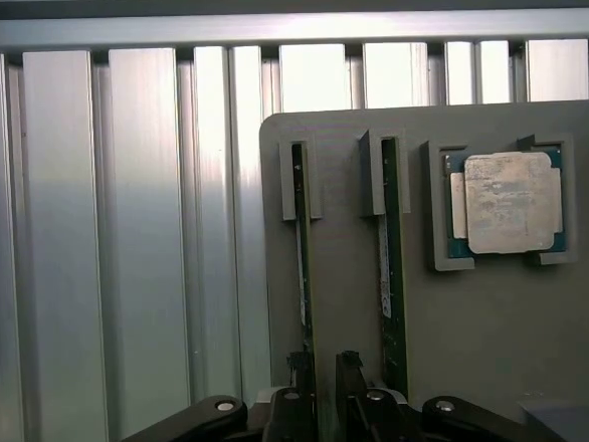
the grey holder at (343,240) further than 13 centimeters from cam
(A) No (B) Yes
(B)

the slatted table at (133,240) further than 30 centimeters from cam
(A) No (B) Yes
(A)

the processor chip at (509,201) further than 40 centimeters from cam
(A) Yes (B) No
(B)

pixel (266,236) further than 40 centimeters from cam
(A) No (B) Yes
(A)

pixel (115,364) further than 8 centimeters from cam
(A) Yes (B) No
(A)

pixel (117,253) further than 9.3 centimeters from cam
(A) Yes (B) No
(A)

